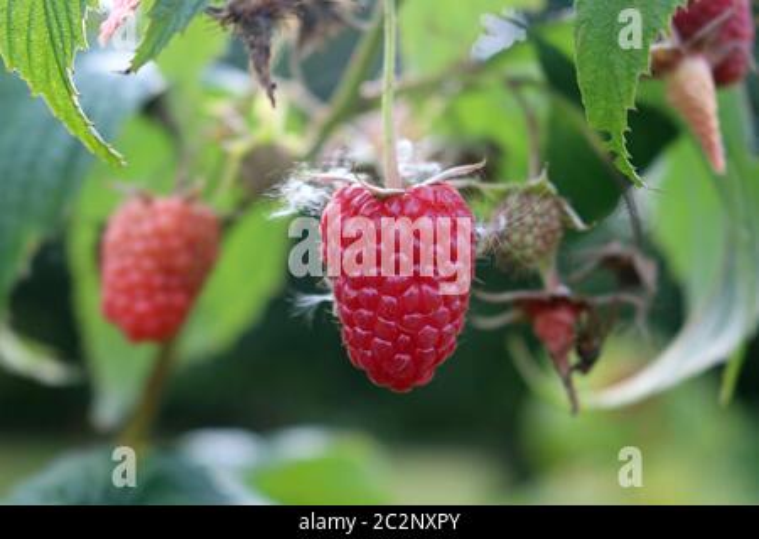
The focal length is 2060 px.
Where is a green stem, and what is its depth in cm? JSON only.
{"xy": [149, 400], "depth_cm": 32.0}
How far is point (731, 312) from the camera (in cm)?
31.0
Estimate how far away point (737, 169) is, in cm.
29.4
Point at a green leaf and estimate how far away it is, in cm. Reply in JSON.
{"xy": [83, 263], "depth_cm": 34.6}
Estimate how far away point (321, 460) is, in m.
0.38
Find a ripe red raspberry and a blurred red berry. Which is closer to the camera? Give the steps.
Ripe red raspberry: pixel (400, 302), depth ~ 23.1 cm
Blurred red berry: pixel (156, 265), depth ~ 29.3 cm
Depths: 23.1 < 29.3
Closer: ripe red raspberry
